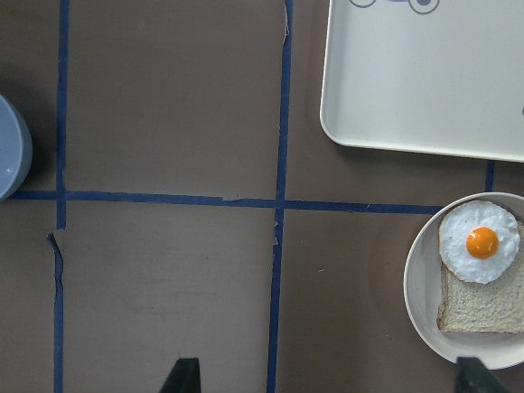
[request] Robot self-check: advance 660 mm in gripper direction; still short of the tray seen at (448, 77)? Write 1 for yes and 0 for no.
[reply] 0
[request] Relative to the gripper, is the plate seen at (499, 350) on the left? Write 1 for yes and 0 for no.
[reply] 0
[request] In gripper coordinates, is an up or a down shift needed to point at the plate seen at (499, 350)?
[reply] down
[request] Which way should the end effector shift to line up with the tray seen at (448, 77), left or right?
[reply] right
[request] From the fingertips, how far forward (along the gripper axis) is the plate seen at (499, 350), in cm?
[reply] 31.0
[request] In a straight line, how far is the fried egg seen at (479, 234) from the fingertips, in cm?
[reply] 34.8
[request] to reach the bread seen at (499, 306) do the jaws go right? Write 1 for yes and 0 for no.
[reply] 1
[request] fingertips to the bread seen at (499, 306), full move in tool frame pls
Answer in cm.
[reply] right by 21.8 / down by 7.6 / forward by 30.5
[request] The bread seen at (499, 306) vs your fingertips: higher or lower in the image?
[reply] higher
